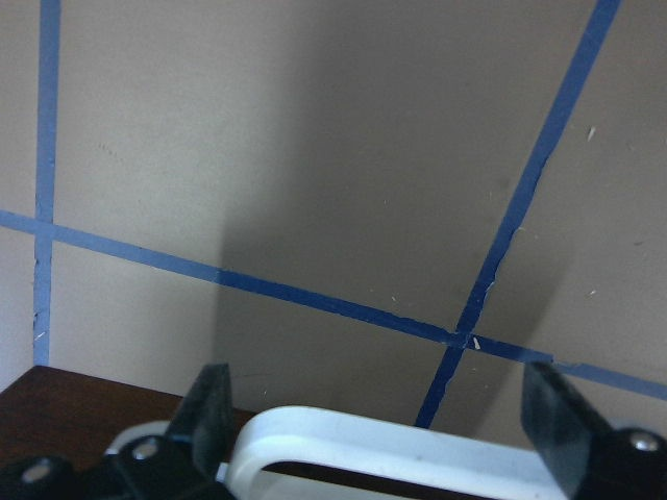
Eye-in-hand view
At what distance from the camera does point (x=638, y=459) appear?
Looks like 3.6 in.
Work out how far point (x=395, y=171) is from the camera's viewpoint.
About 9.6 in.
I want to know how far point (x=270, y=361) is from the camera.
About 11.5 in from the camera.
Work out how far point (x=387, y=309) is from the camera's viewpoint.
Close to 10.7 in.
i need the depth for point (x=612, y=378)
The camera is 11.0 in from point (x=612, y=378).
